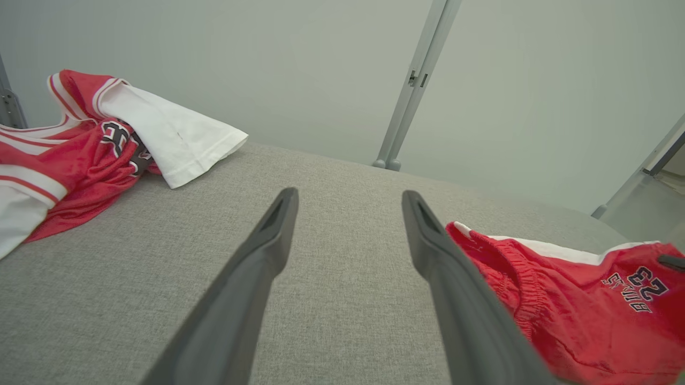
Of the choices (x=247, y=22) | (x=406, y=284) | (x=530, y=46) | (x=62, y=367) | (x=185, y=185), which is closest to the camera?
(x=62, y=367)

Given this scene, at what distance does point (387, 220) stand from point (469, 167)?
24.70 inches

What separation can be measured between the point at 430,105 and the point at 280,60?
40.1cm

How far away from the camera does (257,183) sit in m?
0.305

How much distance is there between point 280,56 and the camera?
594 millimetres

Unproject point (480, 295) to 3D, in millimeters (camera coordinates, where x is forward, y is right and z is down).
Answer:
(63, 34, 28)

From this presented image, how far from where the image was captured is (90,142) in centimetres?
21.9

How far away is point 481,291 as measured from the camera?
64 millimetres

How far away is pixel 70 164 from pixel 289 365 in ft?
0.767

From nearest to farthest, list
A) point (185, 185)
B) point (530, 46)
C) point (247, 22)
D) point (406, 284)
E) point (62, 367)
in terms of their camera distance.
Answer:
1. point (62, 367)
2. point (406, 284)
3. point (185, 185)
4. point (247, 22)
5. point (530, 46)

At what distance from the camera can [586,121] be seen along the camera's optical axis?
0.770 m

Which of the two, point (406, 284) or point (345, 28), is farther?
point (345, 28)

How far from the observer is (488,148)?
792mm

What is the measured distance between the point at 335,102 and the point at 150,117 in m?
0.468

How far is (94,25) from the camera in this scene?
1.719 ft

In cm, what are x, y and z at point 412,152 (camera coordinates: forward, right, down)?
(77.6, 20.8, -9.4)

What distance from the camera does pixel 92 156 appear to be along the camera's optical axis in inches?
8.56

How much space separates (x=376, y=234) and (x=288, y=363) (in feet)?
0.496

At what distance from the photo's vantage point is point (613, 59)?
26.52 inches

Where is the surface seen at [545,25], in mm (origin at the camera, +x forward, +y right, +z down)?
(618, 501, -389)

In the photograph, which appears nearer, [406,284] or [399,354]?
[399,354]

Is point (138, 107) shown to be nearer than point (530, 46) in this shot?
Yes

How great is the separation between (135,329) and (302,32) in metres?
0.598
